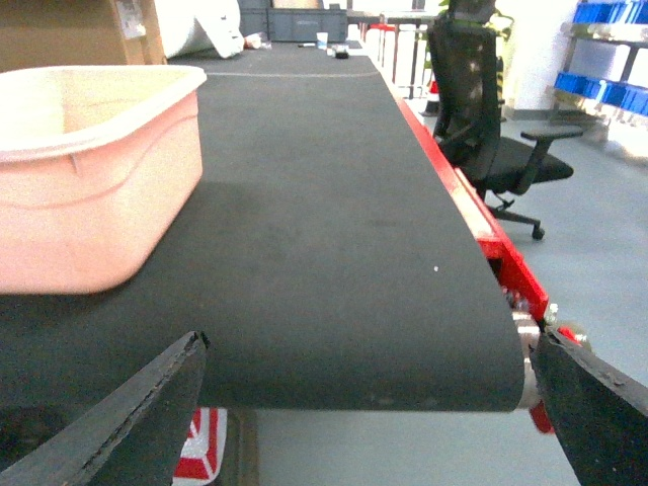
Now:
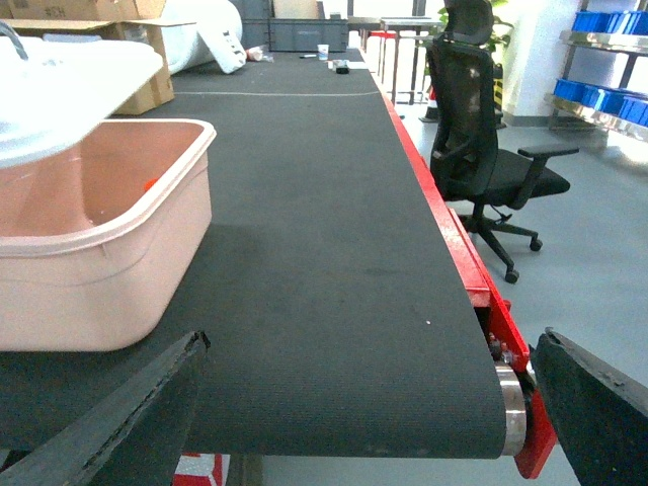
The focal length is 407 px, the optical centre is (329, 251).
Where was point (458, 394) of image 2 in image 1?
[470, 338]
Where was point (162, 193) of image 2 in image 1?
[143, 114]
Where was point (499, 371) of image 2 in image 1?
[516, 317]
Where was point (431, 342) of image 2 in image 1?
[440, 288]
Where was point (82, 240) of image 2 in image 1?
[48, 147]
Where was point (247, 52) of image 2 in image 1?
[245, 39]
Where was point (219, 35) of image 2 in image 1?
[216, 20]
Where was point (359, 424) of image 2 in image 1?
[362, 370]
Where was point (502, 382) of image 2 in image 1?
[520, 328]
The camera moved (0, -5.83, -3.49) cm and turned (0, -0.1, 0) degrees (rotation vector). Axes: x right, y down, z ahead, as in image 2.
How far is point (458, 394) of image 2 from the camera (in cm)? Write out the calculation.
Match in image 1: (470, 338)
Lens distortion: small
Corrected for the turn = (470, 338) rotated by (0, 0.1, 0) degrees = (471, 338)
Parallax in y = 338 − 394 = -56 px
Pixels from centre = 338 − 251 = 87 px
Depth = (focal length × move down − pixels from centre × move ahead) ÷ parallax = (407 × (-5.83) − 87 × (-3.49)) ÷ (-56) = (-2372.81 − (-303.63)) ÷ (-56) = -2069.18 ÷ (-56) = 36.9 cm
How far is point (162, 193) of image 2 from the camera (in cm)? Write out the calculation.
Match in image 1: (143, 114)
Lens distortion: small
Corrected for the turn = (143, 114) rotated by (0, 0.1, 0) degrees = (144, 114)
Parallax in y = 114 − 193 = -79 px
Pixels from centre = 114 − 251 = -137 px
Depth = (focal length × move down − pixels from centre × move ahead) ÷ parallax = (407 × (-5.83) − (-137) × (-3.49)) ÷ (-79) = (-2372.81 − 478.13) ÷ (-79) = -2850.94 ÷ (-79) = 36.1 cm
